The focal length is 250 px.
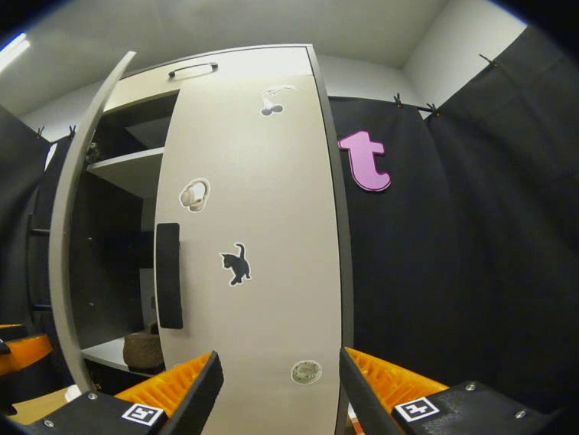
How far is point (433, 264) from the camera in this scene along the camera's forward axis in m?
0.911

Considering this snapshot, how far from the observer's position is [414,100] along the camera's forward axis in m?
1.810

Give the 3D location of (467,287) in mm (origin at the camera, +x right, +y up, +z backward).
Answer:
(697, -285, -730)

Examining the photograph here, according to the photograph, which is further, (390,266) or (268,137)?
(390,266)

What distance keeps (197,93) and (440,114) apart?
1141 millimetres

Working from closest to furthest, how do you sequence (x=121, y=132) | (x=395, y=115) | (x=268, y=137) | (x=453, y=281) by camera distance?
(x=268, y=137), (x=121, y=132), (x=453, y=281), (x=395, y=115)

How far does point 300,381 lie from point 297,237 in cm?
24.5

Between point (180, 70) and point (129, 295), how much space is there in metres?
0.766

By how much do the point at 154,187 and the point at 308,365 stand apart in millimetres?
680

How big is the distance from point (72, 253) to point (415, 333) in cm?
120.2

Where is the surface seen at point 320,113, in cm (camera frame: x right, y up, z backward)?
(5.9, 22.0, -42.0)

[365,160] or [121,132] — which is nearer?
[121,132]

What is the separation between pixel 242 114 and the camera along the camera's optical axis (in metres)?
0.422

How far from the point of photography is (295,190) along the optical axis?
0.369 m

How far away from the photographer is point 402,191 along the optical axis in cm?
102.1

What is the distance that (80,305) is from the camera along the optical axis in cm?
37.4

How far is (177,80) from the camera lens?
49.7cm

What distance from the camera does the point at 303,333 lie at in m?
0.305

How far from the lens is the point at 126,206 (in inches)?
25.51

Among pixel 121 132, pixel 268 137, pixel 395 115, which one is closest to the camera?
pixel 268 137

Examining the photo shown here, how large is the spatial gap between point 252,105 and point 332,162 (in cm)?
20.9

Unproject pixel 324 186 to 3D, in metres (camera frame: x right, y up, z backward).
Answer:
(0.054, 0.054, -0.370)

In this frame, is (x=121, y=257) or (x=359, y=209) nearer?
(x=121, y=257)
